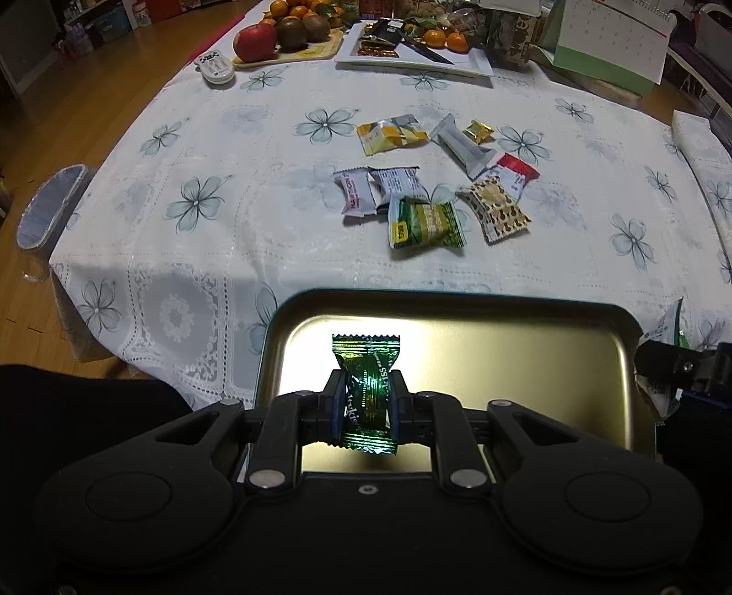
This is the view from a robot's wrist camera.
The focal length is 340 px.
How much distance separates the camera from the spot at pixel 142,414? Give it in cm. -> Looks like 21.2 cm.
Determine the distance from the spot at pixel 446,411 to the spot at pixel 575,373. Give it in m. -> Best guess: 0.209 m.
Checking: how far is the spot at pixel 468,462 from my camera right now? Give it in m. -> Roughly 0.065 m from the viewpoint.
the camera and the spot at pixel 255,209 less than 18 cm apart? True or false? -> False.
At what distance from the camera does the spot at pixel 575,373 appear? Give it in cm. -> Approximately 24.0 cm.
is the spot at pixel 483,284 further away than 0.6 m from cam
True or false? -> False.
